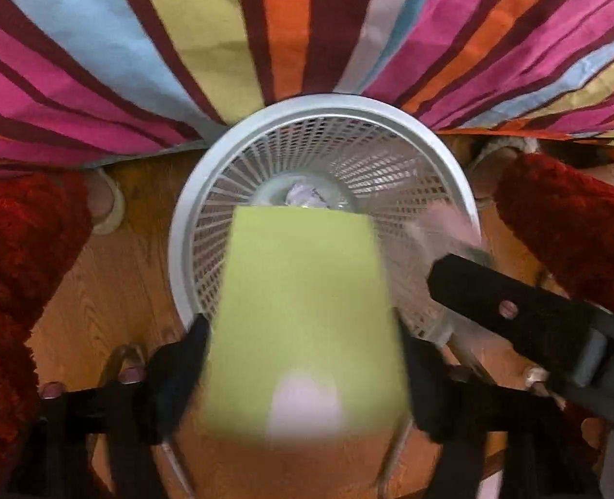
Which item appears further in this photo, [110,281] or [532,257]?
[532,257]

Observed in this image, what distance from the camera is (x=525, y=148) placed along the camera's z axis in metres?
0.373

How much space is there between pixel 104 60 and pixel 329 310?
12.9 cm

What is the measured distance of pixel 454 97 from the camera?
0.588ft

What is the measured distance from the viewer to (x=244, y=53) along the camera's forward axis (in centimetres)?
10.9

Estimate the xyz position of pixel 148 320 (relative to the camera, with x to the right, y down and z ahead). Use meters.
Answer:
(-0.255, 0.117, 0.425)

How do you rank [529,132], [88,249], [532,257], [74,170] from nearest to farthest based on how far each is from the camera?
[74,170]
[529,132]
[88,249]
[532,257]

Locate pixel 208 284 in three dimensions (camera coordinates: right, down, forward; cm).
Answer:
(-8.2, 3.0, 23.9)

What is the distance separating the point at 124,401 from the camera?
61 mm

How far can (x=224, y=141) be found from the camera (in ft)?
0.593

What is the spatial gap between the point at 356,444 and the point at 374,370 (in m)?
0.601

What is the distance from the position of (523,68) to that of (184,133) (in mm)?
248

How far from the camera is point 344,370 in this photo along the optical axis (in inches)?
3.33

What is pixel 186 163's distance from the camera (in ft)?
1.266

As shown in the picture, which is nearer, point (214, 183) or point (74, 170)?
point (214, 183)

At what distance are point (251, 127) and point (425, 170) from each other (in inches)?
5.79

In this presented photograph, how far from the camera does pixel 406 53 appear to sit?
0.119 m

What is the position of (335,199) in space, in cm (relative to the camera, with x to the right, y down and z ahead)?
(4.0, -6.9, 41.2)

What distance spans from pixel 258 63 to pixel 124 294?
16.80 inches

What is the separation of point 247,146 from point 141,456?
192 millimetres

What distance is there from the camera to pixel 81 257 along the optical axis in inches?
15.12

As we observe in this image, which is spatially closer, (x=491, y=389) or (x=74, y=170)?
(x=491, y=389)

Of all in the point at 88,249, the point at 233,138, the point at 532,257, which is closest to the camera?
the point at 233,138
